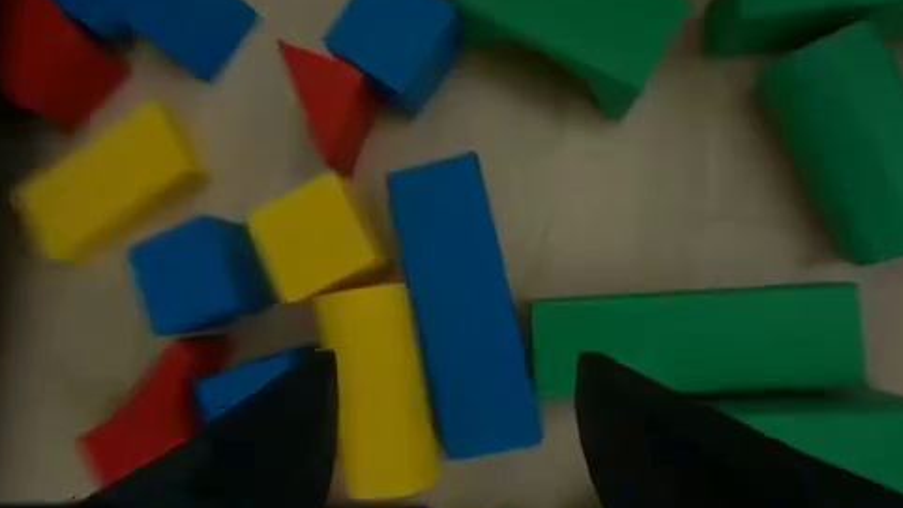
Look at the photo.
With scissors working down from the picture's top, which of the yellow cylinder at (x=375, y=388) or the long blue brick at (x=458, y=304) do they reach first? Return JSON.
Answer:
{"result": "the long blue brick"}
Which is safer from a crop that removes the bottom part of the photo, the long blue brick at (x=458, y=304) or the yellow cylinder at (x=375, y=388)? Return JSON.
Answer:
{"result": "the long blue brick"}
